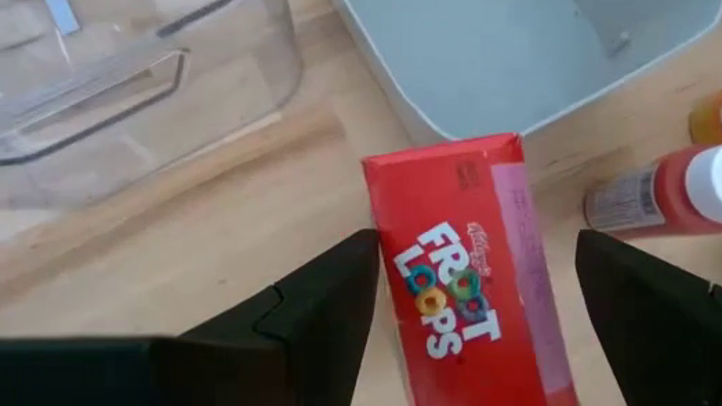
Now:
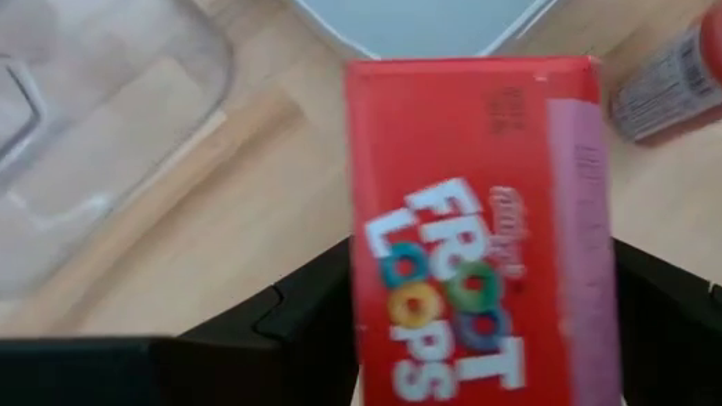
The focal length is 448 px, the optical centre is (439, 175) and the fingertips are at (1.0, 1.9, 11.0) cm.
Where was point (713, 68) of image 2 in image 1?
[657, 198]
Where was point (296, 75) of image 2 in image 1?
[347, 102]
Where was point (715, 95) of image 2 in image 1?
[657, 217]
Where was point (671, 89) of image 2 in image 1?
[629, 202]
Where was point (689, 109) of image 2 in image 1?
[638, 221]
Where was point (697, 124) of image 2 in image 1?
[644, 234]
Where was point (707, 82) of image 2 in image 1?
[653, 205]
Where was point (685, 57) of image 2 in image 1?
[643, 183]
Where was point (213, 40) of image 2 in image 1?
[291, 54]
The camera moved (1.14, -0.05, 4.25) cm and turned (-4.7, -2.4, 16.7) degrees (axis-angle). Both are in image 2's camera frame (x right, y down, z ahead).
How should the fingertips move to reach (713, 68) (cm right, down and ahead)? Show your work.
Match in image 1: (657, 198)
Lens distortion: small
Corrected for the turn = (657, 198) rotated by (4.7, 2.4, -16.7) degrees = (674, 94)
Shift in x = 674 - 713 = -39 px
Pixels from centre = 674 - 439 = 235 px
Depth = (focal length * move right - pixels from centre * move ahead) / shift = (448 * 1.14 - 235 * 4.25) / (-39) = (510.72 - 998.75) / (-39) = -488.03 / (-39) = 12.5 cm
Right of the camera = (x - centre x) * depth / focal length = (713 - 439) * 12.5 / 448 = 7.6 cm
Down from the camera = (y - centre y) * depth / focal length = (68 - 175) * 12.5 / 448 = -3.0 cm
From the fingertips = (right, down, depth) - fingertips = (7.6, -3.0, 12.5) - (1.0, 1.9, 11.0) = (6.6, -4.9, 1.5) cm
Between the fingers? no
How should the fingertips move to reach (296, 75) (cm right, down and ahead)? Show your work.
Match in image 1: (347, 102)
Lens distortion: small
Corrected for the turn = (347, 102) rotated by (4.7, 2.4, -16.7) degrees = (343, 92)
Shift in x = 343 - 296 = 47 px
Pixels from centre = 343 - 439 = -96 px
Depth = (focal length * move right - pixels from centre * move ahead) / shift = (448 * 1.14 - (-96) * 4.25) / 47 = (510.72 - (-408)) / 47 = 918.72 / 47 = 19.5 cm
Right of the camera = (x - centre x) * depth / focal length = (296 - 439) * 19.5 / 448 = -6.2 cm
Down from the camera = (y - centre y) * depth / focal length = (75 - 175) * 19.5 / 448 = -4.4 cm
From the fingertips = (right, down, depth) - fingertips = (-6.2, -4.4, 19.5) - (1.0, 1.9, 11.0) = (-7.2, -6.3, 8.5) cm
Between the fingers? no
